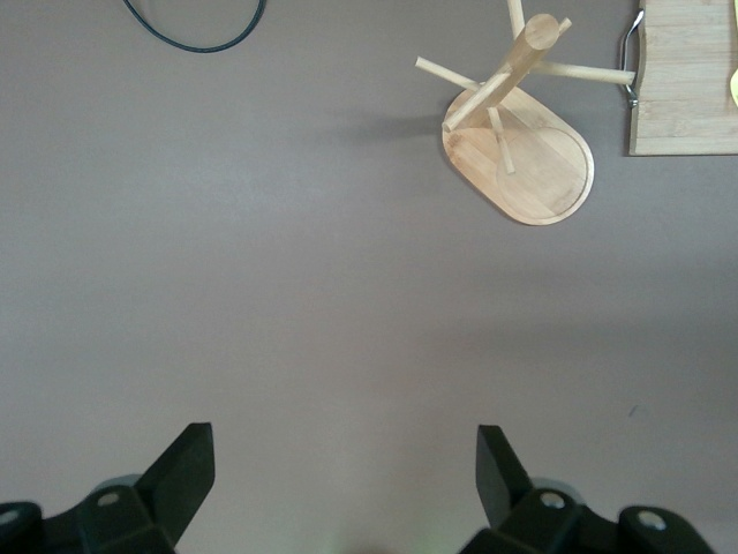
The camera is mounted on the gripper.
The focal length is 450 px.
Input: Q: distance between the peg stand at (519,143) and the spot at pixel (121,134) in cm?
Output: 54.9
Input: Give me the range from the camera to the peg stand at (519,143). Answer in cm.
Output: 58.9
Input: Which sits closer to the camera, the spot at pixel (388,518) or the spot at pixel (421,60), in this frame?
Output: spot at pixel (421,60)
